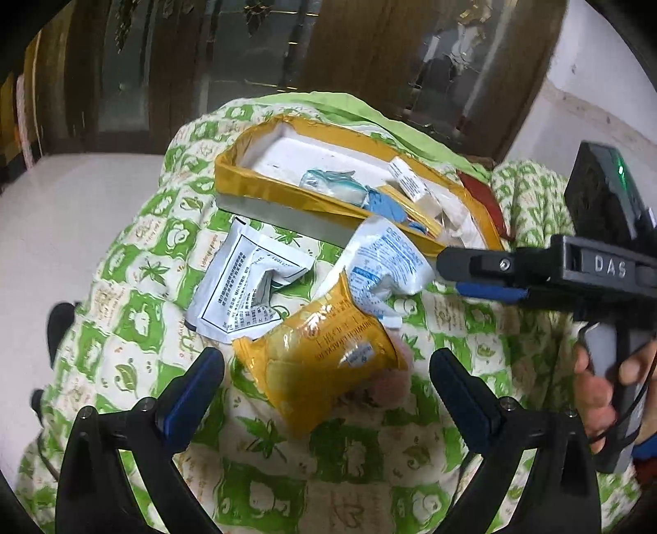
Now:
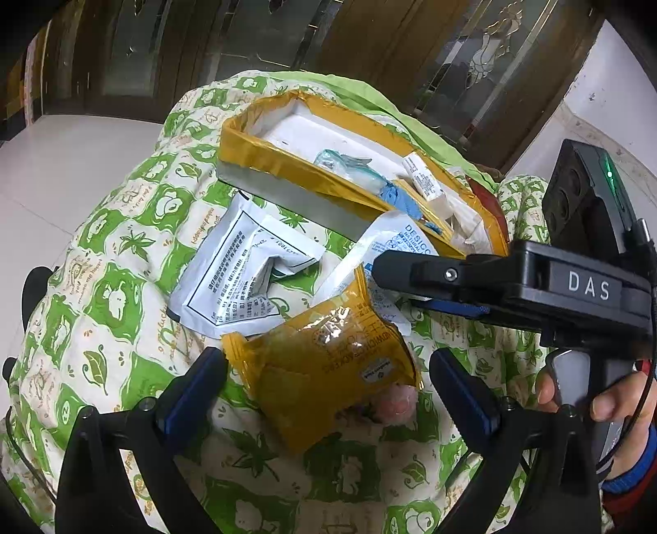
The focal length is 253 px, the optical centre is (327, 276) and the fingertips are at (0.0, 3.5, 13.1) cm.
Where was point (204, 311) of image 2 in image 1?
[216, 322]
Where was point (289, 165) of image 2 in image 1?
[277, 190]
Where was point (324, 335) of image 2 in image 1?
[313, 329]
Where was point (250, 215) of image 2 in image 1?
[248, 237]
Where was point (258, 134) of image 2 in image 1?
[248, 163]
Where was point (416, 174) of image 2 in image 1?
[401, 178]
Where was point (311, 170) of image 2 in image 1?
[296, 191]
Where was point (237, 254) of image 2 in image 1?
[240, 272]
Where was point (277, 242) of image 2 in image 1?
[273, 258]
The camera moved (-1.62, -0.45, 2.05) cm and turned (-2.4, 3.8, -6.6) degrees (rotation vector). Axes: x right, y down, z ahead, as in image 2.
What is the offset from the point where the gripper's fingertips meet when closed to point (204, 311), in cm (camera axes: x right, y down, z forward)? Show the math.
Match in image 1: (216, 322)
Lens distortion: too large to triangulate
Estimated depth ≈ 11.2 cm
Right of the camera ≈ -6.0 cm
Down from the camera ≈ 1.7 cm
Offset = (right, down, depth) − fingertips = (-6.0, 1.7, 11.2) − (0.0, 3.5, 13.1) = (-6.0, -1.8, -1.9) cm
Between the fingers? no
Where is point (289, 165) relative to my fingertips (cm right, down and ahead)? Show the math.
Match in image 1: (277, 190)
Lens distortion: small
Corrected for the turn = (277, 190) rotated by (2.4, -3.8, 6.6) degrees = (270, 170)
Shift in x = 270 − 289 = -19 px
Pixels from centre = 270 − 327 = -57 px
Depth = (focal length × move right − pixels from centre × move ahead) ÷ shift = (253 × (-1.62) − (-57) × 2.05) ÷ (-19) = (-409.86 − (-116.85)) ÷ (-19) = -293.01 ÷ (-19) = 15.4 cm
Right of the camera ≈ -2.5 cm
Down from the camera ≈ -7.3 cm
Offset = (right, down, depth) − fingertips = (-2.5, -7.3, 15.4) − (0.0, 3.5, 13.1) = (-2.5, -10.8, 2.3) cm
Between the fingers? no
